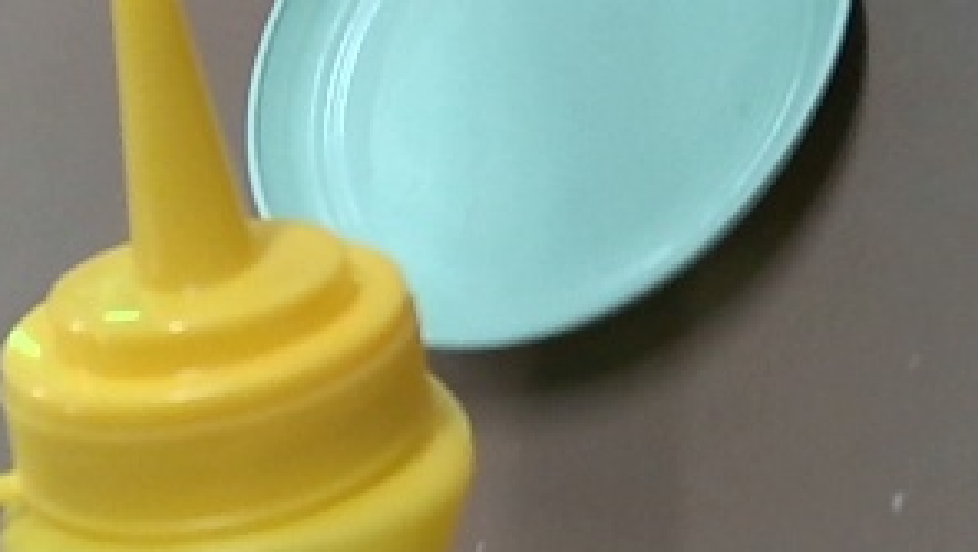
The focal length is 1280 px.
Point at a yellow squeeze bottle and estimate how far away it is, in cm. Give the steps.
Location: (242, 457)
Endpoints: (9, 412), (453, 519)
Size in pixels = √((453 - 9)² + (519 - 412)²) = 457 px
Real size ≈ 3.9 cm
Depth = focal length × real size / size in pixels = 1280 × 3.9 / 457 = 10.9 cm
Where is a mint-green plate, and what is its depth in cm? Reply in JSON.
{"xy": [553, 41], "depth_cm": 39.2}
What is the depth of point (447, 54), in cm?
41.4
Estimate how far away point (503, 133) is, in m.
0.388
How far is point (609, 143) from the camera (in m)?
0.364
